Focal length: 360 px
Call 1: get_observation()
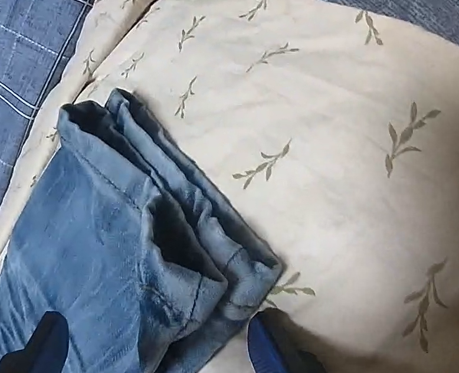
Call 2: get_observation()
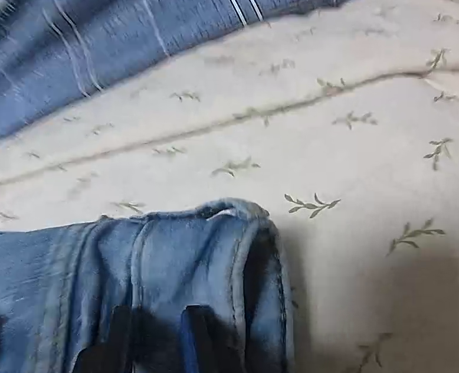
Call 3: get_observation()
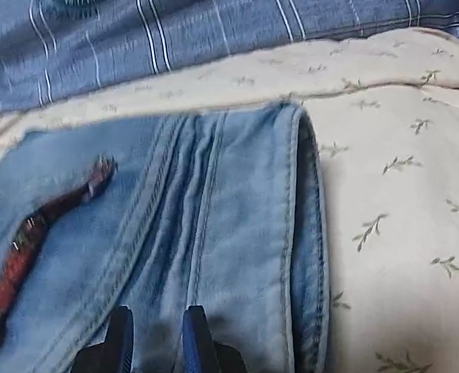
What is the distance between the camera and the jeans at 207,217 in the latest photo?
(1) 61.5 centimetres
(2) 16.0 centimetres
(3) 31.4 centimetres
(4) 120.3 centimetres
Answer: 2
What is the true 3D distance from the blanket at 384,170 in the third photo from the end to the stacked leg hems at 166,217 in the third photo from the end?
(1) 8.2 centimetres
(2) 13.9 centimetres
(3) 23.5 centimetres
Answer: 1
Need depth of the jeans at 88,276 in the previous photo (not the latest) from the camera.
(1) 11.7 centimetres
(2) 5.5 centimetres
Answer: 1
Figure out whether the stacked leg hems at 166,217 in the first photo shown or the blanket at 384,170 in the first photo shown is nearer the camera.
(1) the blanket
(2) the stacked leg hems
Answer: 1
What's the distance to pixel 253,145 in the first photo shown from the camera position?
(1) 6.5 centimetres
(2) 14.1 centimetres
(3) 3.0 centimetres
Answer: 2
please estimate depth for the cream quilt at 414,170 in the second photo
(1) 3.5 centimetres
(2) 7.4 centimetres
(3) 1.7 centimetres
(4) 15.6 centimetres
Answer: 4
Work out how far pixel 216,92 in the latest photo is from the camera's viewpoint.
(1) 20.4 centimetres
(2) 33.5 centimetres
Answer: 2
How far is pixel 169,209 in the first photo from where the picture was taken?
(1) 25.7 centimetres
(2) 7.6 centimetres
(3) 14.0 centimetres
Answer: 3
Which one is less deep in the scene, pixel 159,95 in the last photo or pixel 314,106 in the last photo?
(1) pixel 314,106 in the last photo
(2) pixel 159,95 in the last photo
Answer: 1
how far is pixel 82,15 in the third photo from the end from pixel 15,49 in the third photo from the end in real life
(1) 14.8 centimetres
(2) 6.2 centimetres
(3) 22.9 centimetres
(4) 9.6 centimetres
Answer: 4
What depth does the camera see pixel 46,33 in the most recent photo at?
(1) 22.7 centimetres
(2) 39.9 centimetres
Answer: 2
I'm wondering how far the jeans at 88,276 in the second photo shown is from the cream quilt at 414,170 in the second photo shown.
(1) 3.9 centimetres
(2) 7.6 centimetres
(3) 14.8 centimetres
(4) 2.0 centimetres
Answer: 3
